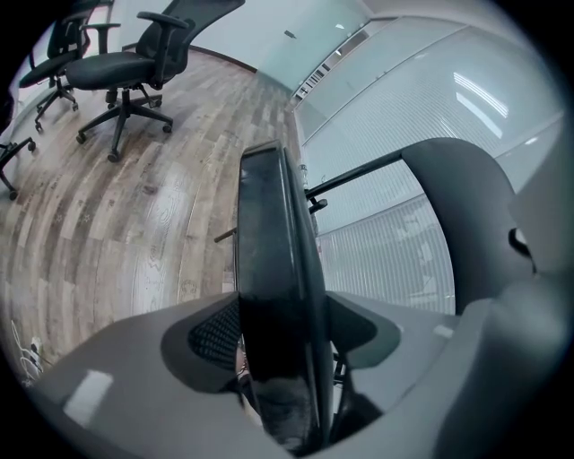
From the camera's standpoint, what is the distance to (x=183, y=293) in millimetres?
460

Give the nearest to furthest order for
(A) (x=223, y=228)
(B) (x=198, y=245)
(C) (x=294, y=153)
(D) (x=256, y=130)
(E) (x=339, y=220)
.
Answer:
1. (B) (x=198, y=245)
2. (A) (x=223, y=228)
3. (E) (x=339, y=220)
4. (D) (x=256, y=130)
5. (C) (x=294, y=153)

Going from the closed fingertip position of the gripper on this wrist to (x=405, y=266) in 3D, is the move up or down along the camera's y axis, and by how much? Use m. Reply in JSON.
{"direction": "down", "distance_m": 0.126}

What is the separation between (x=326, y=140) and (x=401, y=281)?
124.8 cm

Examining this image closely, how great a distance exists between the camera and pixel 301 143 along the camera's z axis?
1435mm

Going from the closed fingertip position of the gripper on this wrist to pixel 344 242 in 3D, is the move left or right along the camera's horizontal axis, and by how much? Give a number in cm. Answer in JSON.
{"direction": "right", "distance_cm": 36.9}

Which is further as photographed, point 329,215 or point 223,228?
point 329,215

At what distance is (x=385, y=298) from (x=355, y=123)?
1229 mm

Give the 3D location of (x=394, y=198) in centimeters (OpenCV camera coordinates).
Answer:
(56.9, -15.9, 59.0)

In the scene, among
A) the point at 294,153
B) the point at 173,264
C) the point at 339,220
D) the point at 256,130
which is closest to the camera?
the point at 173,264

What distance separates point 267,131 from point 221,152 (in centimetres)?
66.6

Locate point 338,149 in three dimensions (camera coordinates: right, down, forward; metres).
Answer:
(0.431, -0.654, 0.972)

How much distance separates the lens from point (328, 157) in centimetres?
105.5

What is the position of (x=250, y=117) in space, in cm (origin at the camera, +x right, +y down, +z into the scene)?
(-35.4, -111.9, 110.8)

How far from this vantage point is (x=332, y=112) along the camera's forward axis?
1.073m

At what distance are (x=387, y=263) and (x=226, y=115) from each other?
1.618 meters

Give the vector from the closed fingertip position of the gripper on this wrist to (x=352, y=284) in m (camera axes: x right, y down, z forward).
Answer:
(0.384, 0.279, 0.610)

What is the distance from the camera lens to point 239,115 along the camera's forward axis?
1.025 metres

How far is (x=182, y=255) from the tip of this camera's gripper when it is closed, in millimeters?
618

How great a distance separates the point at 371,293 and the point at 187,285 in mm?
898

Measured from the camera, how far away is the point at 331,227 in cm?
93.1

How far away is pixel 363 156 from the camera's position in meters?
0.773

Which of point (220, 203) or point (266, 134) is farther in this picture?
point (266, 134)

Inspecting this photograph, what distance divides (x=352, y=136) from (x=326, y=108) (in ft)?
2.196

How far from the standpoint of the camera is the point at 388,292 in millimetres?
539

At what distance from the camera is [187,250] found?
0.530m

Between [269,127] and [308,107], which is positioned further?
[308,107]
